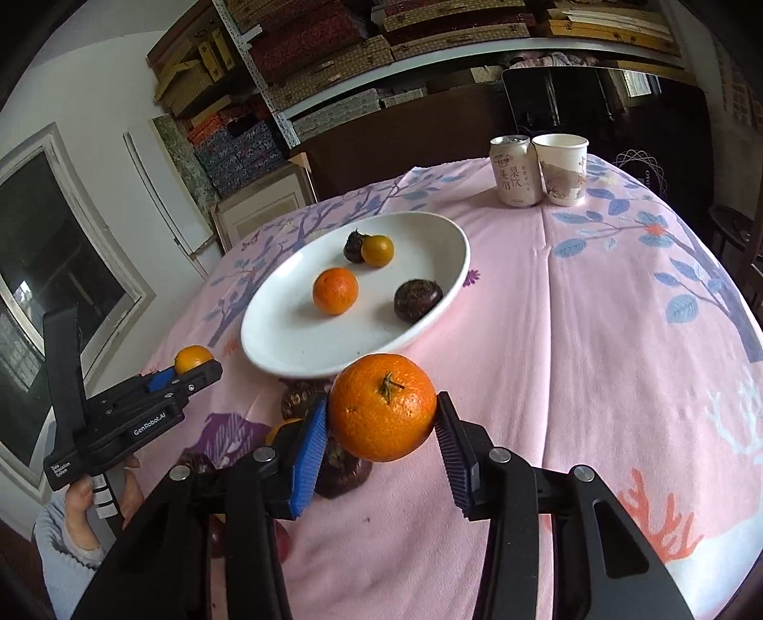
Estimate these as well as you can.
Query: How wide does the hand have to open to take the small orange at pixel (382,399) (centimeters)? Digits only.
Result: 4.1
